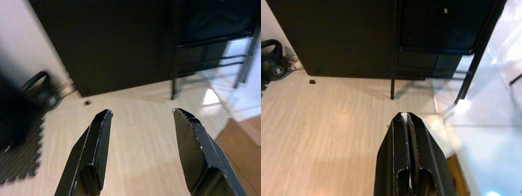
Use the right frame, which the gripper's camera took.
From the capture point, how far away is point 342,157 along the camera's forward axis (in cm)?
78.0

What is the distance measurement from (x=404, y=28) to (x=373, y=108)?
1.498 feet

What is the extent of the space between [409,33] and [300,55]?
0.61 m

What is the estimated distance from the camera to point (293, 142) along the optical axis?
2.681 ft

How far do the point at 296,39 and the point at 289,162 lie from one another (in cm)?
59.1

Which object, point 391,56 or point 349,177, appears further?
point 391,56

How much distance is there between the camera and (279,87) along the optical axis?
1004mm

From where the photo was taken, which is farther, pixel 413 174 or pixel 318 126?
pixel 318 126

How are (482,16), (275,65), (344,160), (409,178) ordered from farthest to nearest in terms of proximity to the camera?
1. (275,65)
2. (344,160)
3. (482,16)
4. (409,178)

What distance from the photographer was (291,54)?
1.02 meters

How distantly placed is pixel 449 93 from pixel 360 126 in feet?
1.84

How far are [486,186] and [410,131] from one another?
84.8 centimetres

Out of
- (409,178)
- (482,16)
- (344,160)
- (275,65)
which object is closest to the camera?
(409,178)

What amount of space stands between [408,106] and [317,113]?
19.97 inches

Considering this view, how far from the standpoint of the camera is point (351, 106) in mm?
941

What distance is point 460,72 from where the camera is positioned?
826 millimetres

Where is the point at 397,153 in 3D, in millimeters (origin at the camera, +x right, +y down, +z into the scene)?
(2, 24, 70)

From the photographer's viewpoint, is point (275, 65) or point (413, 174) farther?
point (275, 65)

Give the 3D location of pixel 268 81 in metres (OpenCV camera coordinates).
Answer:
(-0.763, -0.094, 1.023)

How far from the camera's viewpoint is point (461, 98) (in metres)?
0.92

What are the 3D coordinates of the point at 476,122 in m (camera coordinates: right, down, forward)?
(0.464, 0.143, 0.904)

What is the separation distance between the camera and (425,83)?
3.455 feet

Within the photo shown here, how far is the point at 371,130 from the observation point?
0.86 m
